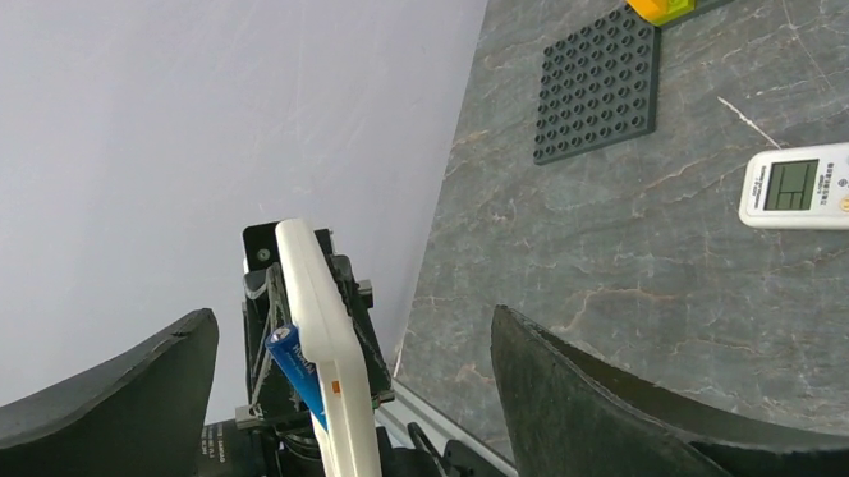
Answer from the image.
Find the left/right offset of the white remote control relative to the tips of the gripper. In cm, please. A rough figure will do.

27 cm right

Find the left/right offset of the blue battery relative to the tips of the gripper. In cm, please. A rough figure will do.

2 cm left

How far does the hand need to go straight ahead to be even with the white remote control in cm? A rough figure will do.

Roughly 15 cm

